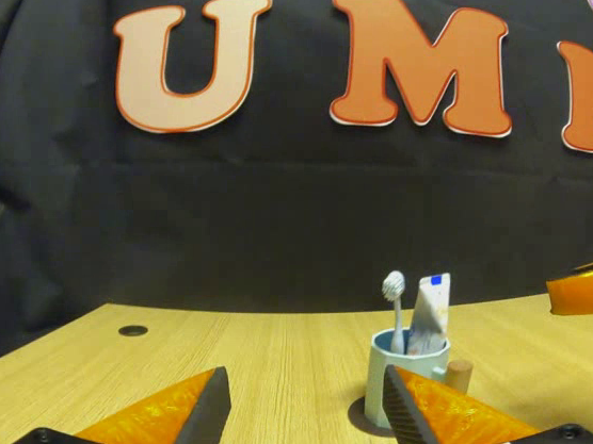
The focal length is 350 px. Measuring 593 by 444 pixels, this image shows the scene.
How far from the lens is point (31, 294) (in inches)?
19.71

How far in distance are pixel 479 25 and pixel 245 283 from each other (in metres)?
0.727

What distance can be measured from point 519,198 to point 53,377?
0.867 m

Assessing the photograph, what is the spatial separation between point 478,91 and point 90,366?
2.713 ft

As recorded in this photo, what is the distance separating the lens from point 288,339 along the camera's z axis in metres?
0.519

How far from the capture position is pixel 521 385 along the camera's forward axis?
29.1 cm

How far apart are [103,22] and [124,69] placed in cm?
17.0

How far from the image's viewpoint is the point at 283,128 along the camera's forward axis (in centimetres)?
53.6

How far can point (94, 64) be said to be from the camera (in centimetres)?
51.3

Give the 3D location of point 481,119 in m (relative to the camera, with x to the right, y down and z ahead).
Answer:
(0.342, -0.218, 0.542)

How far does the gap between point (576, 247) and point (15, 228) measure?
119.0 cm

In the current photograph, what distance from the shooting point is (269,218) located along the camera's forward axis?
56.6 cm

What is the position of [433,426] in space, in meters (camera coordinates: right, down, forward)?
(0.045, 0.077, 0.087)

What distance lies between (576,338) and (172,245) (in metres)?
0.706

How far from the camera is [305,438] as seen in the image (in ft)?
0.921

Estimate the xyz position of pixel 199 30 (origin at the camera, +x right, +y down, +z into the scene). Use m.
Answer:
(-0.174, -0.387, 0.501)

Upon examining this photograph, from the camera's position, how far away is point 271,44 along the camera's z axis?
502 millimetres

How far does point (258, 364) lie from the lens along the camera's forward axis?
0.439m
